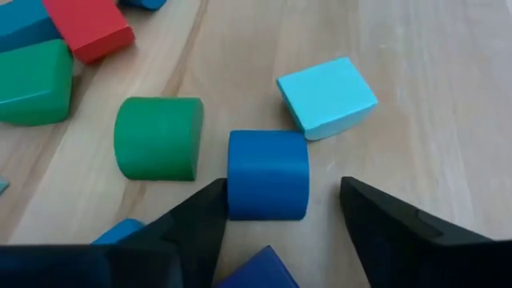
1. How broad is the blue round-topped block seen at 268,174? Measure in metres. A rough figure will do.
Probably around 0.03 metres.
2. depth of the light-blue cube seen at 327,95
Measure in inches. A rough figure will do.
Somewhere near 4 inches.
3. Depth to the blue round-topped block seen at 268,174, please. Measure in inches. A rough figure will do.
I'd say 4 inches.
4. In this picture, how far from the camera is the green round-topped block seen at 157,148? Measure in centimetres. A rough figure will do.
Approximately 10 centimetres.
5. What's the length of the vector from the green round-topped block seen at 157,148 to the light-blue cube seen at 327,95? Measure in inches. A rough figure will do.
My estimate is 3 inches.
